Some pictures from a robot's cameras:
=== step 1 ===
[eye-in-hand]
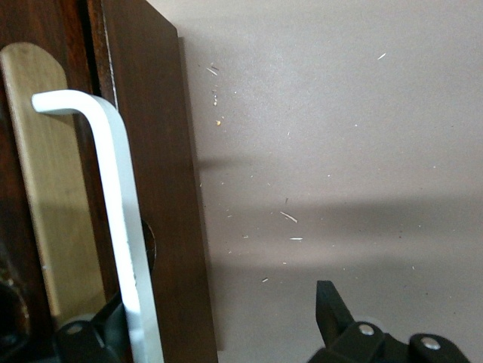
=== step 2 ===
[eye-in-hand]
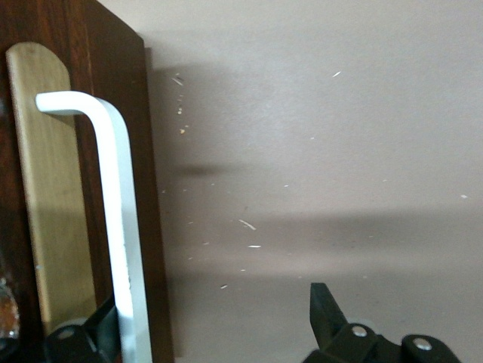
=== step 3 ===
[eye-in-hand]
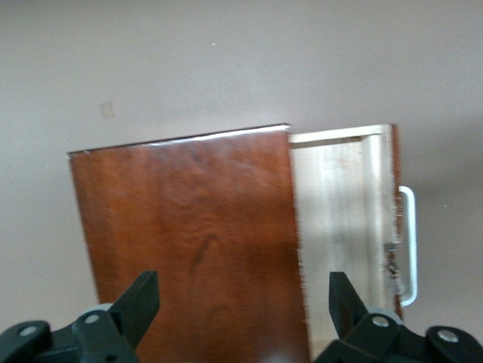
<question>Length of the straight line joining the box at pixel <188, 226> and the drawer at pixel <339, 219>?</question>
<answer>0.225 m</answer>
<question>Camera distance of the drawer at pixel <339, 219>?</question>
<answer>0.430 m</answer>
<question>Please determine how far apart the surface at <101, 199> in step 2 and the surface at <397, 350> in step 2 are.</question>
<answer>0.156 m</answer>
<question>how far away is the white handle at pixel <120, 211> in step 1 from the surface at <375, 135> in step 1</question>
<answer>0.201 m</answer>
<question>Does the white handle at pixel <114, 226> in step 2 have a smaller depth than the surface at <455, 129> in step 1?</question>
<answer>Yes</answer>
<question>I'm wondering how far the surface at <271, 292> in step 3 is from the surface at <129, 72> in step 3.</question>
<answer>0.444 m</answer>
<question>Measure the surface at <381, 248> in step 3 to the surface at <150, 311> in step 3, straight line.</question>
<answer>0.320 m</answer>
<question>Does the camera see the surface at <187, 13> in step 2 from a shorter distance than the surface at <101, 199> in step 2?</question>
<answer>No</answer>
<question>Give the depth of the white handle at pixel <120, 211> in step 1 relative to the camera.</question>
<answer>0.118 m</answer>
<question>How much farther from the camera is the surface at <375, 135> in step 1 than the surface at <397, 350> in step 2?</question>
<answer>0.137 m</answer>
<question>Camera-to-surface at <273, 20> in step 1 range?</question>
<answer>0.238 m</answer>
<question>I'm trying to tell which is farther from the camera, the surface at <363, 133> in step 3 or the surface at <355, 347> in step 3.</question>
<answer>The surface at <363, 133> in step 3</answer>
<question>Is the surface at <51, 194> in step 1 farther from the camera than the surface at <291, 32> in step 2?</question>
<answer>No</answer>
